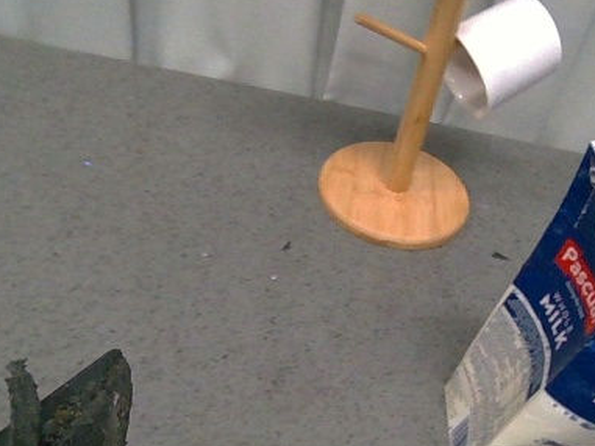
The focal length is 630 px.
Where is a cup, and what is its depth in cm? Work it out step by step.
Location: (508, 46)
Endpoints: (476, 15), (524, 90)
Span in the image = √((524 − 476)² + (90 − 15)²) = 89 px
Actual span ≈ 6.4 cm
Distance = focal length × actual span ÷ span in the image = 630 × 6.4 ÷ 89 = 45.3 cm
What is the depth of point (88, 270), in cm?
42.8
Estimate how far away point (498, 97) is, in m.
0.452
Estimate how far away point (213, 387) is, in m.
0.379
